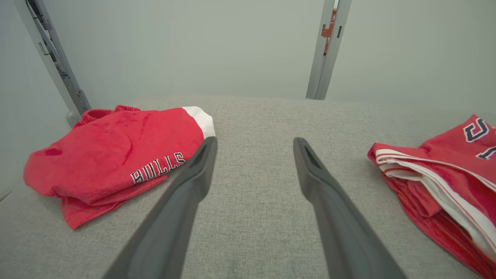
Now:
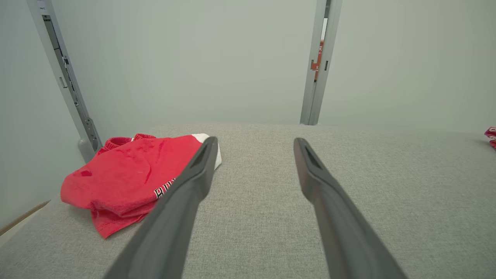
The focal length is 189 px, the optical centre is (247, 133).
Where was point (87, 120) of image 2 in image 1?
[78, 92]
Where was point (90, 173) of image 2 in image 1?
[60, 152]
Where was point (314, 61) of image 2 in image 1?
[325, 26]
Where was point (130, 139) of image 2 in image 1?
[111, 112]
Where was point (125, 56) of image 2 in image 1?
[112, 19]
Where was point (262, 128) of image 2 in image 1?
[265, 102]
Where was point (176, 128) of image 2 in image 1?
[167, 100]
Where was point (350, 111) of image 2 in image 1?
[362, 86]
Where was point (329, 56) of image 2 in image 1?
[343, 20]
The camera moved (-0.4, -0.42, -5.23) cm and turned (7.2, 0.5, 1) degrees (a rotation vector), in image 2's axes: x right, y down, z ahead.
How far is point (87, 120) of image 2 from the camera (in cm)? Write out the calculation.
Match in image 1: (78, 92)
Lens distortion: too large to triangulate
Estimated depth ~ 85.7 cm
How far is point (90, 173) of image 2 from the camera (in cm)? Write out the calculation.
Match in image 1: (60, 152)
Lens distortion: too large to triangulate
Estimated depth ~ 26.3 cm
